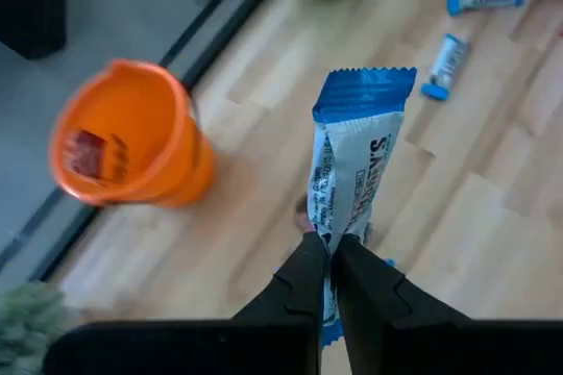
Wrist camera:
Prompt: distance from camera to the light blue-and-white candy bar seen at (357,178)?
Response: About 0.093 m.

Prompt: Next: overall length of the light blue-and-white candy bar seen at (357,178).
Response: About 0.047 m.

